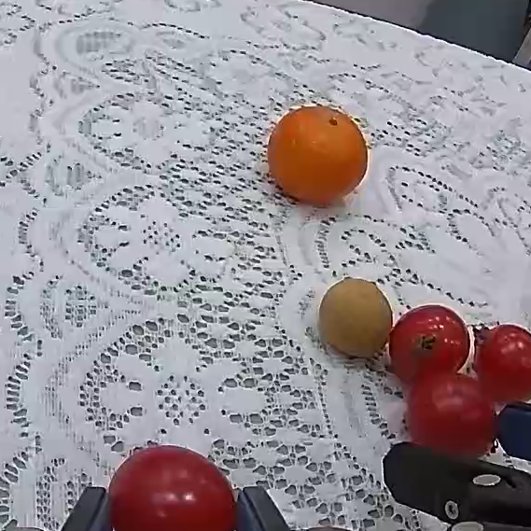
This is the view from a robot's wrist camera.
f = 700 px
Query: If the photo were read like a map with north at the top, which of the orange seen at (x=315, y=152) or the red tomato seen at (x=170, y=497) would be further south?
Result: The red tomato
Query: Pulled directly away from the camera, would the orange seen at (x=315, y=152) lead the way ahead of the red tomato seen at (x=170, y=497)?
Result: Yes
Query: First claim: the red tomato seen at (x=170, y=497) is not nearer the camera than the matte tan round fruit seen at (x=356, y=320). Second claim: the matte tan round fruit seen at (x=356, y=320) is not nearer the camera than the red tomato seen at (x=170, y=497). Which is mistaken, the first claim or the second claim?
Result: The first claim
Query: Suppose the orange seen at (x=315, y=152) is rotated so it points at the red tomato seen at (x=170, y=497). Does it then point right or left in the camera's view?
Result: Left
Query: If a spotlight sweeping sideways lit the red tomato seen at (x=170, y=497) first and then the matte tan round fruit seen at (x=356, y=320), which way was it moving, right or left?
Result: Right
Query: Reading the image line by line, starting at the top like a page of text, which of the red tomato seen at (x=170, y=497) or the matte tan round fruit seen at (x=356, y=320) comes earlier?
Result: The matte tan round fruit
